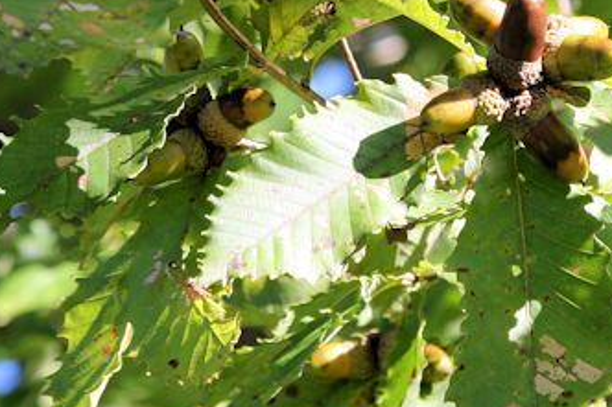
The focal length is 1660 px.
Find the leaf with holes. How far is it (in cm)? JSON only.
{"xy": [314, 188], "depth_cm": 41.2}
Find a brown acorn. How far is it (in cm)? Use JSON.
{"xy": [463, 105], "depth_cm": 41.3}
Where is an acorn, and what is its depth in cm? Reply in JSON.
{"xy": [520, 39], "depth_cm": 41.4}
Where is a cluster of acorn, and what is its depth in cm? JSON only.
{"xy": [526, 74], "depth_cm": 42.1}
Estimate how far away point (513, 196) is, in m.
0.431
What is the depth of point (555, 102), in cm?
43.7
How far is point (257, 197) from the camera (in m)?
0.407
